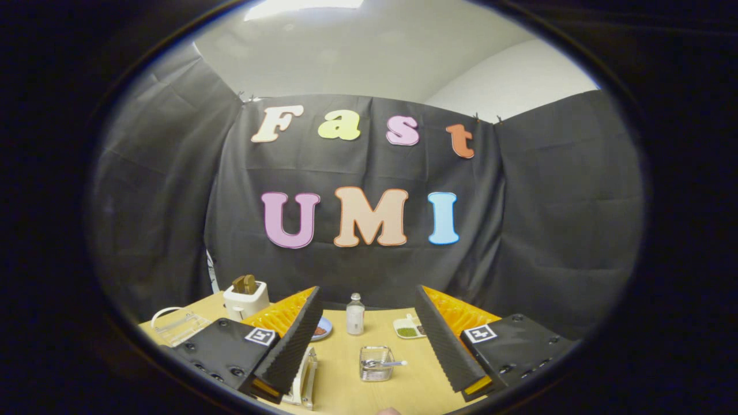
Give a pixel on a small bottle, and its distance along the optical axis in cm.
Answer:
(355, 314), 52.7 cm

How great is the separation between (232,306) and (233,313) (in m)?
0.025

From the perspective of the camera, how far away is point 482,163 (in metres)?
1.083

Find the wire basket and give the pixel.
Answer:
(376, 364)

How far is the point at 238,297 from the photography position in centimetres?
42.3

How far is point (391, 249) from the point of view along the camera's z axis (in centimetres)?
91.6

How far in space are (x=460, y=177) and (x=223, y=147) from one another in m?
1.529

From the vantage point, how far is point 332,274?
2.845 feet

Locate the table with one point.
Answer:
(415, 386)

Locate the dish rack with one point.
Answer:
[305,377]

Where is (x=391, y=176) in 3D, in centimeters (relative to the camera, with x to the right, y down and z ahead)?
(10.1, -23.8, 98.3)

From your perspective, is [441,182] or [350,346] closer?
[350,346]

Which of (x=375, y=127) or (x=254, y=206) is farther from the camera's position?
(x=375, y=127)

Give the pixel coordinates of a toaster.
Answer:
(247, 300)

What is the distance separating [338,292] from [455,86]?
2.945 metres

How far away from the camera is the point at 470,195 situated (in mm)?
1027

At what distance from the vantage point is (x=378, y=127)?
3.395 feet

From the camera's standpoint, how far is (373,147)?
1.005 meters

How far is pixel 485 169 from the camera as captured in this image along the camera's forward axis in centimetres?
106.7

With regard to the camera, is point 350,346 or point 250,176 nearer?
point 350,346

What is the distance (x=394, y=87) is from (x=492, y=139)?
1.880 meters

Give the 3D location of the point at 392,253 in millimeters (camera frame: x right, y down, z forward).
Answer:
(100, 220, 914)
